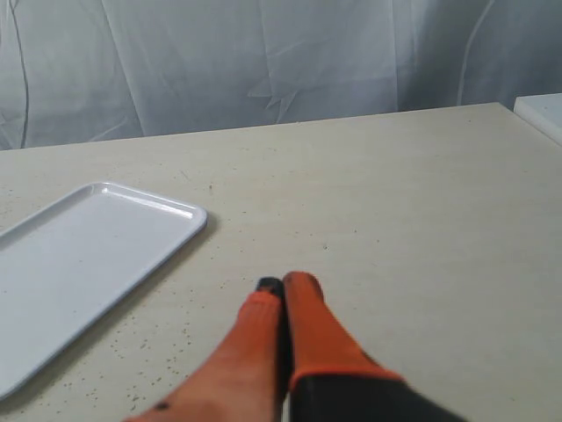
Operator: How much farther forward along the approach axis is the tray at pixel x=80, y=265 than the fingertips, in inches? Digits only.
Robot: 10.1
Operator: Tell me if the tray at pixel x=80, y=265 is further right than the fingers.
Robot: nope
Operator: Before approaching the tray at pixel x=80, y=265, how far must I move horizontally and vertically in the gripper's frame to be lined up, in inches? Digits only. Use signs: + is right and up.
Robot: [-7.2, -5.1]
